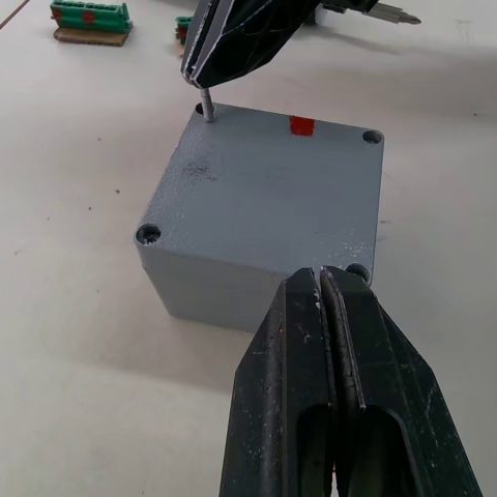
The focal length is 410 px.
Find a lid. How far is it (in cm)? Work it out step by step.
Location: (267, 186)
Endpoints: (164, 174), (377, 210)
Span in pixels = √((377 − 164)² + (210 − 174)²) = 216 px
Real span ≈ 7.4 cm
Distance = focal length × real span / span in pixels = 410 × 7.4 / 216 = 14.0 cm
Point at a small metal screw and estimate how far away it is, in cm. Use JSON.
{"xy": [206, 106], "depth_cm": 15.5}
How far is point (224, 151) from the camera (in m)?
0.149
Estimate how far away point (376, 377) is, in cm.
6.1
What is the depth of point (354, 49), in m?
0.285
